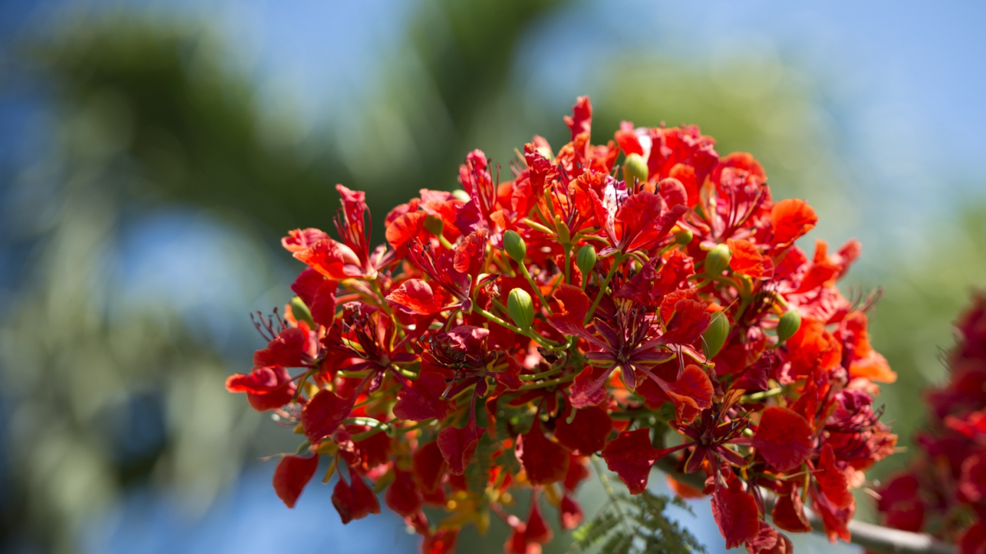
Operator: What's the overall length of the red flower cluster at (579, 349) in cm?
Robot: Roughly 27.0 cm.
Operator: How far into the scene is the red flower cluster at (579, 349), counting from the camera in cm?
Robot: Roughly 35.7 cm.
